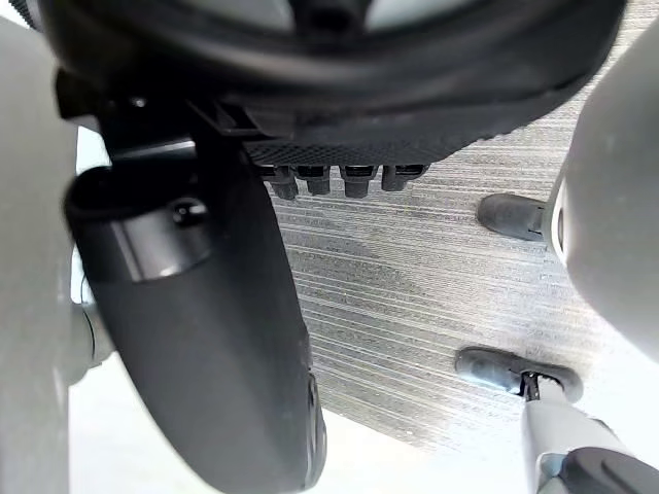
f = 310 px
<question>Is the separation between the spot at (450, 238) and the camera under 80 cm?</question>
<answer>Yes</answer>
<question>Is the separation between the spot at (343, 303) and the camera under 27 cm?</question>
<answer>No</answer>
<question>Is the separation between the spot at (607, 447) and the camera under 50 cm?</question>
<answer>Yes</answer>
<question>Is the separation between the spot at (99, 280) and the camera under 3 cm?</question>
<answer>No</answer>
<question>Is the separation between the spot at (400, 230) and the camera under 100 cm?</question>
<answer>Yes</answer>
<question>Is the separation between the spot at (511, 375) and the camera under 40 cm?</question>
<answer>No</answer>
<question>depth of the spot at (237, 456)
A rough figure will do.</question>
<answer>7 cm</answer>
